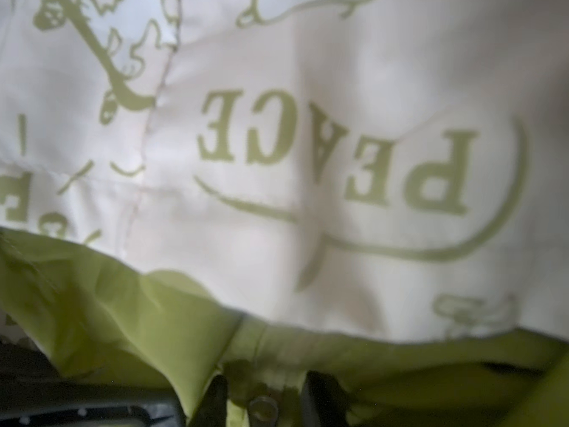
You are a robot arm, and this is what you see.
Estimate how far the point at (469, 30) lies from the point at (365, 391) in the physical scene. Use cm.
I get 8.2cm.
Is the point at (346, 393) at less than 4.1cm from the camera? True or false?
false
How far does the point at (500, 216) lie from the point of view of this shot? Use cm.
Its depth is about 5.3cm.
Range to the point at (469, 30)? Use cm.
Looks like 5.5cm.
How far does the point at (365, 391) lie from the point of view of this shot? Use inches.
Somewhere near 3.2in.
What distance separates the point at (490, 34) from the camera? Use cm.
Roughly 5.4cm from the viewpoint.
